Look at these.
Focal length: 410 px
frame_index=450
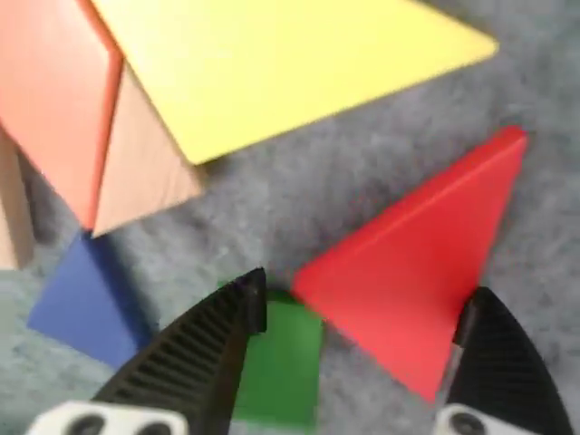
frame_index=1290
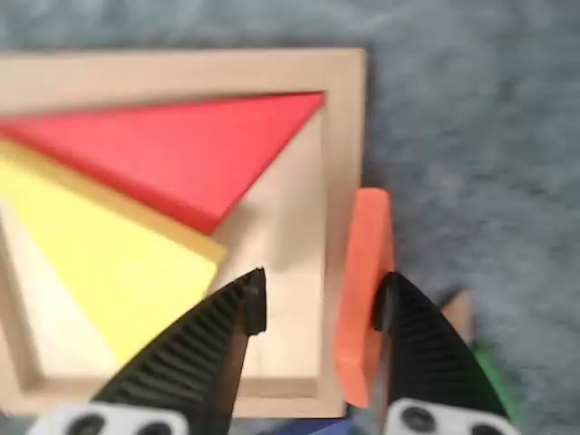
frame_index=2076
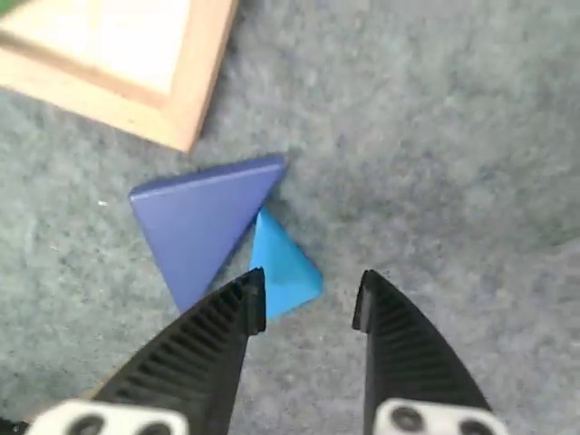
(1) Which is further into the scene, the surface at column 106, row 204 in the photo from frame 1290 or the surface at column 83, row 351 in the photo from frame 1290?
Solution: surface at column 83, row 351 in the photo from frame 1290
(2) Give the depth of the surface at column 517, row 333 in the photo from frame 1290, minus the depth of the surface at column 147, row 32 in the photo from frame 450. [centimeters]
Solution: 6.0
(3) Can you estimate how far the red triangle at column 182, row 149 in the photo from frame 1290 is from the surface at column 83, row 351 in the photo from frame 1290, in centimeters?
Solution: 8.6
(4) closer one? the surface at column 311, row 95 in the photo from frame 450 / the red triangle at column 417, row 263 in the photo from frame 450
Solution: surface at column 311, row 95 in the photo from frame 450
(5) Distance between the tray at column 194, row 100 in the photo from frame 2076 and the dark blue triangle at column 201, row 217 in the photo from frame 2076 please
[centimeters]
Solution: 3.6
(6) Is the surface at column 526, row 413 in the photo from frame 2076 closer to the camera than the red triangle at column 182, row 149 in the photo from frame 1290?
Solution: no
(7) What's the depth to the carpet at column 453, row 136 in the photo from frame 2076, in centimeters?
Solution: 11.7
